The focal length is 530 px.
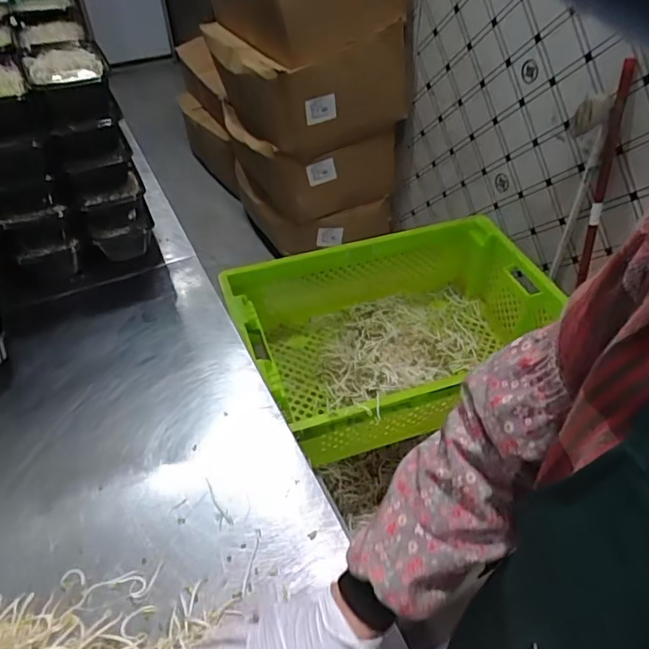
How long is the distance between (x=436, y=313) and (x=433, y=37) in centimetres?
107.7

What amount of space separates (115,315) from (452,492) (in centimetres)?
66.0

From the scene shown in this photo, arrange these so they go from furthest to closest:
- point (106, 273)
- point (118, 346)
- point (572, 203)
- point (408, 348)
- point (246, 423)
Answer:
point (572, 203), point (408, 348), point (106, 273), point (118, 346), point (246, 423)

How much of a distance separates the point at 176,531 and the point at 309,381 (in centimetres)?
50.2

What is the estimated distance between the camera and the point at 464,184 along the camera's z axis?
1.830 meters

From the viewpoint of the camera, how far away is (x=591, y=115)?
121.7 cm

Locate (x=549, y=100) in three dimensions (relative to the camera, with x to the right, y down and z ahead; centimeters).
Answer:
(60.3, -60.1, 142.8)

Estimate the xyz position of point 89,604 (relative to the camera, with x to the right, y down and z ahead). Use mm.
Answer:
(-250, 297, 567)

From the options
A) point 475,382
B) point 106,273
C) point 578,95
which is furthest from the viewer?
point 578,95

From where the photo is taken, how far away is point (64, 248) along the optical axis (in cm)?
92.1

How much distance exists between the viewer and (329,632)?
1.437 feet

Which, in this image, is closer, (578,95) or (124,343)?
(124,343)

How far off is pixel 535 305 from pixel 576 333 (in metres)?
0.789

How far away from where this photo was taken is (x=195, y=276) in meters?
0.977

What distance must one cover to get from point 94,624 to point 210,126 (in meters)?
2.205

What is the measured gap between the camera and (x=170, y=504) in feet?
2.127

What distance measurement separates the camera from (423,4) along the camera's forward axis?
170.8 cm

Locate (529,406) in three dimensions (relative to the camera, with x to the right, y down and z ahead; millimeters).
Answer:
(143, 57, 373)

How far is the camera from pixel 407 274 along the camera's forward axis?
4.062 feet

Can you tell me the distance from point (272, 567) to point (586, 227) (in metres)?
1.262

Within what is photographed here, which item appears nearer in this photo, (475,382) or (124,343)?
(475,382)

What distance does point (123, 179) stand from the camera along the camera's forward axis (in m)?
0.926

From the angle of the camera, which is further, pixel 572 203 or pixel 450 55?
pixel 450 55
